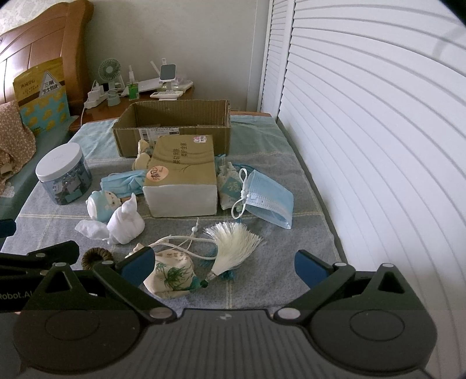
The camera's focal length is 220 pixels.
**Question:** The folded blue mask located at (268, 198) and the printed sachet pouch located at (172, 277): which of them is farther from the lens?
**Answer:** The folded blue mask

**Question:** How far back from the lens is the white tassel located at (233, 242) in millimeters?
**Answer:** 264 millimeters

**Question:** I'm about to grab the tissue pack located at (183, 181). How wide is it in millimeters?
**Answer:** 92 millimeters

